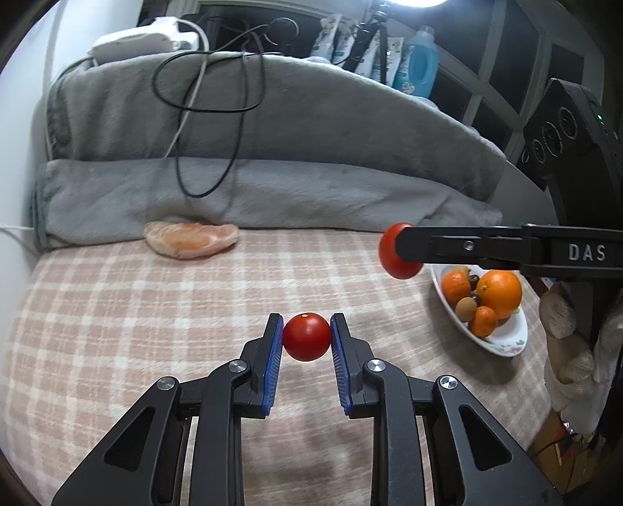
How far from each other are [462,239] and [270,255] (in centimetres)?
19.2

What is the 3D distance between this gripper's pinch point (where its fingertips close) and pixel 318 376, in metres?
0.067

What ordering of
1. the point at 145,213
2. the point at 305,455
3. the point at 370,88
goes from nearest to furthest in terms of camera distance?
the point at 305,455 < the point at 145,213 < the point at 370,88

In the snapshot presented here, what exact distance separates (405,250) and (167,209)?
0.236 meters

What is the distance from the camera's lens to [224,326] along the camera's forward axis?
0.590 ft

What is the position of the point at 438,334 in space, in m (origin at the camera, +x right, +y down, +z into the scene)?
(0.139, 0.080, 0.219)

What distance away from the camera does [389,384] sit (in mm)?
68

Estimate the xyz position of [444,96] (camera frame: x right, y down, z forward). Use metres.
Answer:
(0.781, -0.922, 0.960)

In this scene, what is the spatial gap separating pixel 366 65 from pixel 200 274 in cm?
69.4

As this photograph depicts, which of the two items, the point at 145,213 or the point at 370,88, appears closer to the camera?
the point at 145,213

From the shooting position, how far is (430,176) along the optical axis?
1.187 feet

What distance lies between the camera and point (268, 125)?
250 mm

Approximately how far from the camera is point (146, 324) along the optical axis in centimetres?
15.9

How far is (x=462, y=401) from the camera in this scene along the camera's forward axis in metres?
0.054

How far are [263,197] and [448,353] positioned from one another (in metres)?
0.261

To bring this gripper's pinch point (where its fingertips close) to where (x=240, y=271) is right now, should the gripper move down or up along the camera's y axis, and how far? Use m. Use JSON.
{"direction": "up", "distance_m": 0.022}

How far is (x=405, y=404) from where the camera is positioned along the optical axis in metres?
0.058

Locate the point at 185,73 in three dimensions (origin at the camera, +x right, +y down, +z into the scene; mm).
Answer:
(-130, -199, 175)

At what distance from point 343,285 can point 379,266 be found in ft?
0.207

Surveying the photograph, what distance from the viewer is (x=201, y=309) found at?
0.186m

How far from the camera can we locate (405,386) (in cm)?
6.6

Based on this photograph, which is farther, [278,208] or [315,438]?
[278,208]

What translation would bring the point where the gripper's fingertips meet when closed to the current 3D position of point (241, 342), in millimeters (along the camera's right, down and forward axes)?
(-50, 30, 43)

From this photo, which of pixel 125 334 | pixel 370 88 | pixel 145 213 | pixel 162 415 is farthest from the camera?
pixel 370 88

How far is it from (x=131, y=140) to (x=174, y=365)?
254 millimetres

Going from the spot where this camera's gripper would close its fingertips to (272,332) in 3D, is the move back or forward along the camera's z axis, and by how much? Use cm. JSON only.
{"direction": "back", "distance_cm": 2.8}

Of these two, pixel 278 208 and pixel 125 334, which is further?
pixel 278 208
